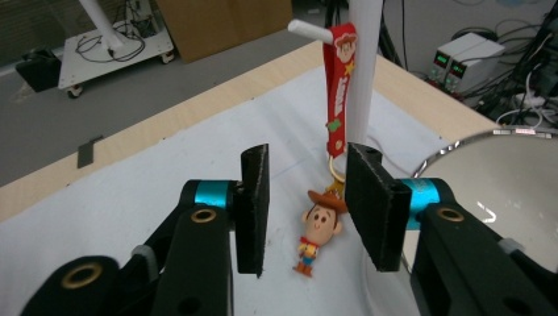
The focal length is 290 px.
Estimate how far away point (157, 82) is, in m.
1.646
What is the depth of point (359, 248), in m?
0.243
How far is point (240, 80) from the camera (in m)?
0.454
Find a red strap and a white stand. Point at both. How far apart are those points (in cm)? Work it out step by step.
Red strap: at (340, 50), depth ≈ 18.8 cm
White stand: at (80, 69), depth ≈ 171.2 cm
Offset in the image plane ≈ 131.8 cm
Depth offset = 171.2 - 18.8 = 152.4 cm
Total distance = √(offset in the image plane² + depth offset²) = √(131.8² + 152.4²) = 201.5 cm
